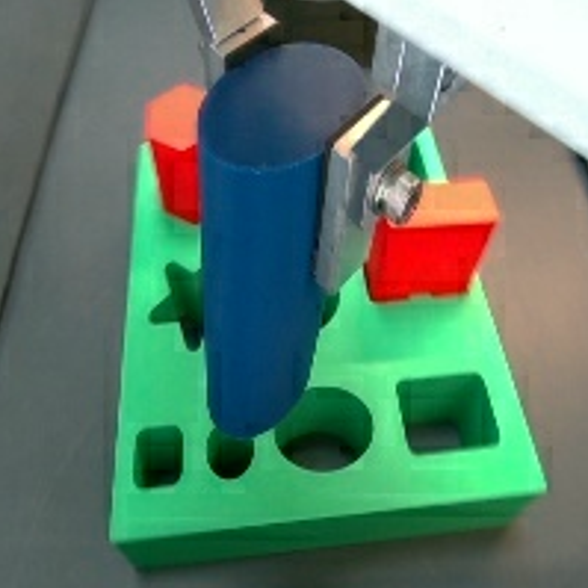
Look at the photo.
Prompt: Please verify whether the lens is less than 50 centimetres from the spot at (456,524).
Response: Yes.

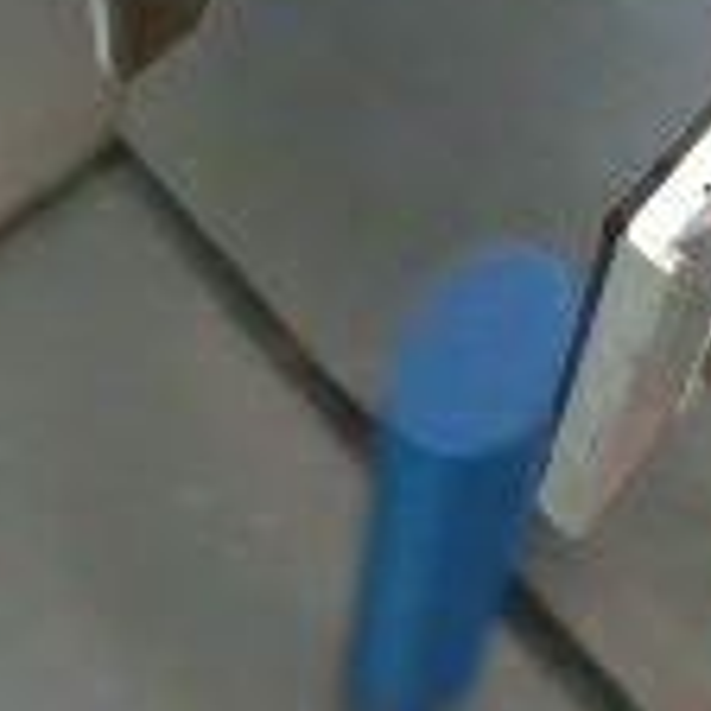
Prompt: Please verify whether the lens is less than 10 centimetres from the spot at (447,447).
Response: No.

